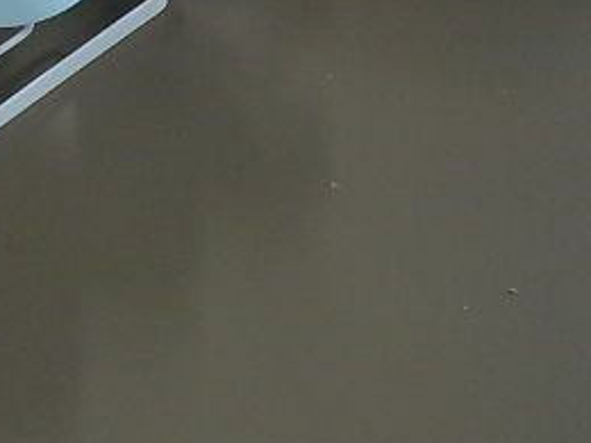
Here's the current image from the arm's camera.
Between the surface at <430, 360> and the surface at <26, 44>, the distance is 23.0 cm.
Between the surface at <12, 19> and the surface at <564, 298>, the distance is 25.2 cm.
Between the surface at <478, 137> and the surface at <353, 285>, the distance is 8.9 cm.
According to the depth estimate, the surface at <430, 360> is 44.6 cm from the camera.
